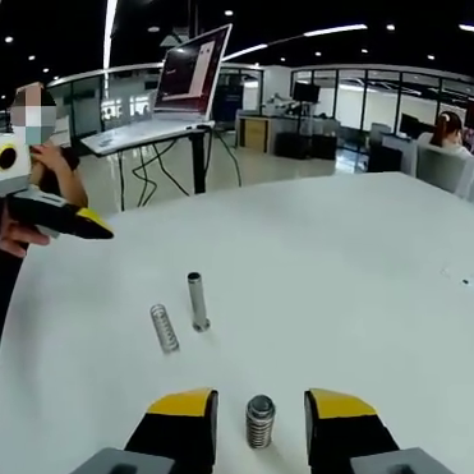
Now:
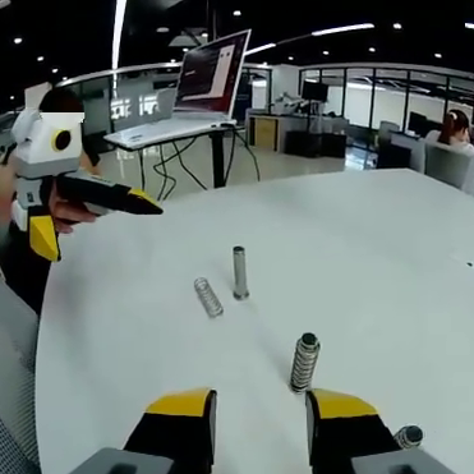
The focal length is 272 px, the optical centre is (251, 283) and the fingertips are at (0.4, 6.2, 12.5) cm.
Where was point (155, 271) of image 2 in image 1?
[114, 294]
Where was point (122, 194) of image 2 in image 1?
[69, 216]
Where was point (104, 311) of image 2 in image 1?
[57, 339]
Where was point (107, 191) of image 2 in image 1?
[56, 212]
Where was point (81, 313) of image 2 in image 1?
[35, 341]
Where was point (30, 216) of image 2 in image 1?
out of view
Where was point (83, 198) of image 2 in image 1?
[33, 220]
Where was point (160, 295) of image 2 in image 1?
[116, 323]
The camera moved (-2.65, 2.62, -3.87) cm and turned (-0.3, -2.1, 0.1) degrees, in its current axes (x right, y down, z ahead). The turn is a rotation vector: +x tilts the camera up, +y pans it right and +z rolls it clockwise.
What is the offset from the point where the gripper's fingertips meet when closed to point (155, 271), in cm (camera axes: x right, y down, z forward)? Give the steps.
Match in image 1: (114, 294)
Lens distortion: too large to triangulate
Estimated depth: about 34.5 cm
Right of the camera: about -12.8 cm
Down from the camera: about -1.6 cm
Offset = (right, down, depth) - fingertips = (-12.8, -1.6, 34.5) - (0.4, 6.2, 12.5) = (-13.2, -7.8, 22.0) cm
If I closed now, would that point be between the fingertips? no
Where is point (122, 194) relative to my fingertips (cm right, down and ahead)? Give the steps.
Match in image 1: (69, 216)
Lens distortion: too large to triangulate
Estimated depth: about 24.9 cm
Right of the camera: about -13.5 cm
Down from the camera: about -9.2 cm
Offset = (right, down, depth) - fingertips = (-13.5, -9.2, 24.9) - (0.4, 6.2, 12.5) = (-13.9, -15.4, 12.4) cm
If I closed now, would that point be between the fingertips? no
